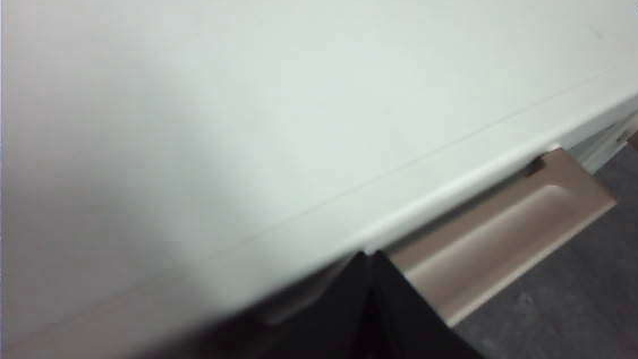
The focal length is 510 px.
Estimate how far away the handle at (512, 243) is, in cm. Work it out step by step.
Physical size ≈ 2.3 cm
Opposite edges: (481, 202), (531, 268)
Size in pixels = √((531 - 481)² + (268 - 202)²) = 83 px
Distance = focal length · physical size / size in pixels = 510 · 2.3 / 83 = 14.1 cm
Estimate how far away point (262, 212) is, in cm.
11.9
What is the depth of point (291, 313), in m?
0.126
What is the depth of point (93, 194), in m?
0.113
